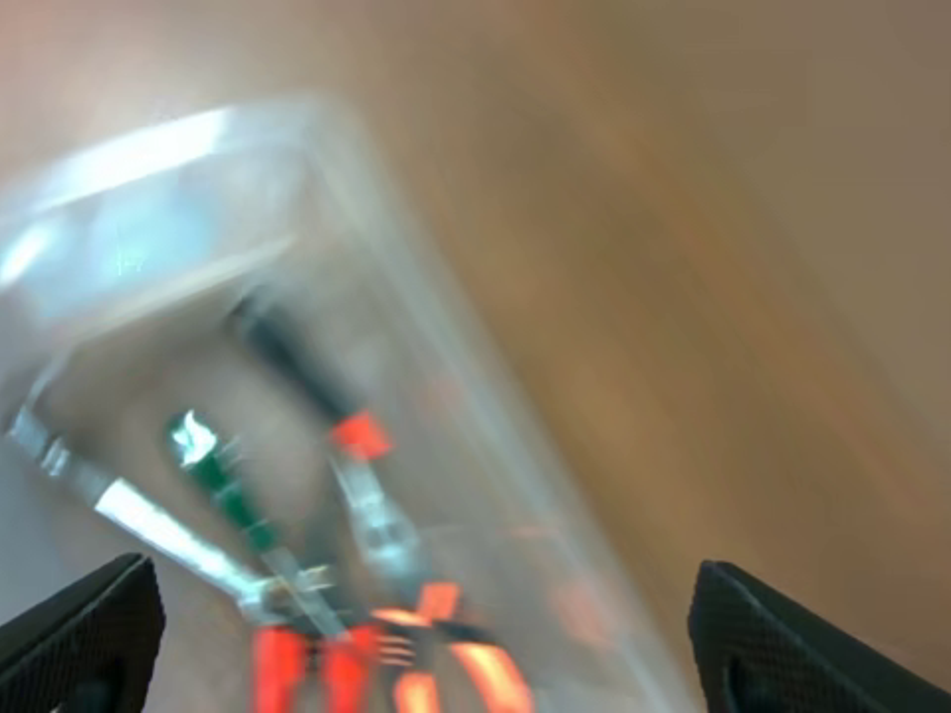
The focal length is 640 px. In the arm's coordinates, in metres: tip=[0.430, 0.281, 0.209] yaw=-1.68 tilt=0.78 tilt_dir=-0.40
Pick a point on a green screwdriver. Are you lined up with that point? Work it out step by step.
Green screwdriver: pixel (205, 454)
Going straight down, the gripper lands at: (296, 569)
Error right in the picture ≈ -0.047 m
Error up in the picture ≈ 0.052 m
Picture right, in the arm's axes = (cos(yaw), sin(yaw)) = (cos(-1.68), sin(-1.68)) = (-0.109, -0.994)
Picture up, in the arm's axes = (-sin(yaw), cos(yaw)) = (0.994, -0.109)
Move = error right · picture right + error up · picture up = -0.047 · (-0.109, -0.994) + 0.052 · (0.994, -0.109) = (0.057, 0.041) m
Target = tip + move = (0.430, 0.281) + (0.057, 0.041) = (0.487, 0.322) m
Distance to move = √(0.057² + 0.041²) = 0.070 m
Lined up (within 0.02 m)? 0.070 ≥ 0.02, so no
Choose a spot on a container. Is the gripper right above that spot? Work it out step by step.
Container: pixel (68, 280)
Going straight down, the gripper lands at: (296, 569)
Error right in the picture ≈ -0.120 m
Error up in the picture ≈ 0.134 m
Picture right, in the arm's axes = (cos(yaw), sin(yaw)) = (cos(-1.68), sin(-1.68)) = (-0.109, -0.994)
Picture up, in the arm's axes = (-sin(yaw), cos(yaw)) = (0.994, -0.109)
Move = error right · picture right + error up · picture up = -0.120 · (-0.109, -0.994) + 0.134 · (0.994, -0.109) = (0.146, 0.105) m
Target = tip + move = (0.430, 0.281) + (0.146, 0.105) = (0.576, 0.386) m
Distance to move = √(0.146² + 0.105²) = 0.180 m
Lined up (within 0.02 m)? 0.180 ≥ 0.02, so no
